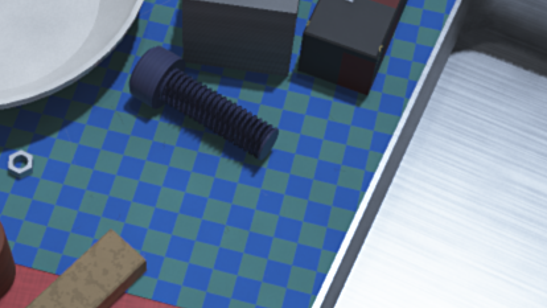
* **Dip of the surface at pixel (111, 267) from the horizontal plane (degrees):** 0
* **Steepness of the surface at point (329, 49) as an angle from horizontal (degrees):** 89
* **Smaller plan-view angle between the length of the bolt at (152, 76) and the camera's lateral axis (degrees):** 33
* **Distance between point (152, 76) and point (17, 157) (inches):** 3
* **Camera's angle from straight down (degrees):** 29
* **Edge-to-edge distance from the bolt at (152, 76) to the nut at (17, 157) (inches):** 2
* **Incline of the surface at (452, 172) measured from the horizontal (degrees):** 0
